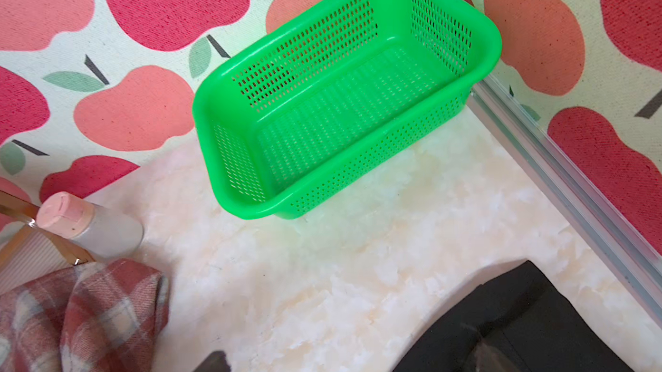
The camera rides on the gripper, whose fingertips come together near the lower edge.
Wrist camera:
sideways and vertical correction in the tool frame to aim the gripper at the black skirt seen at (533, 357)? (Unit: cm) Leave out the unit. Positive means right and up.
[15.6, -15.3]

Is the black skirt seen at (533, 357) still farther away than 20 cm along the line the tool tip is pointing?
Nope.

